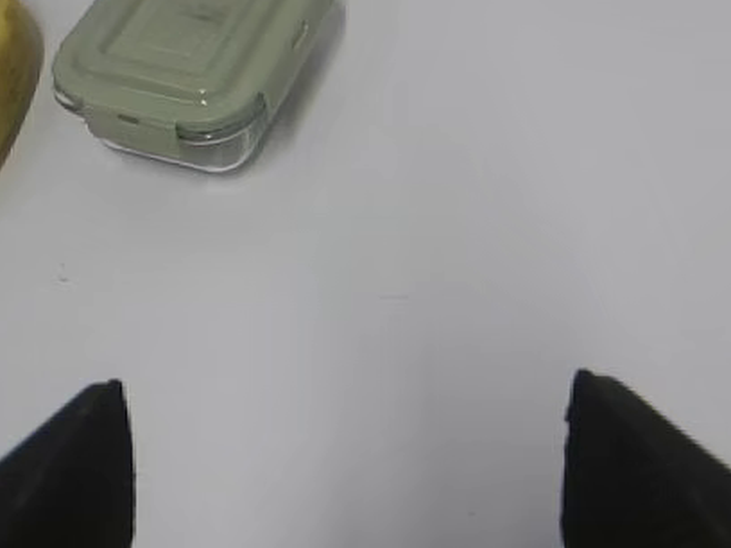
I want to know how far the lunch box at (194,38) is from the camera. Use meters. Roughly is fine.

0.40 m.

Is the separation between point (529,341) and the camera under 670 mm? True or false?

True.

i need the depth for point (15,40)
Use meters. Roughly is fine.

0.45 m.

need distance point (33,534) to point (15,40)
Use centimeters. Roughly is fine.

42 cm.

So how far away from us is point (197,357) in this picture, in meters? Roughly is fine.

0.38 m.

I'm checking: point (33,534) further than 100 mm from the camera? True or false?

False.

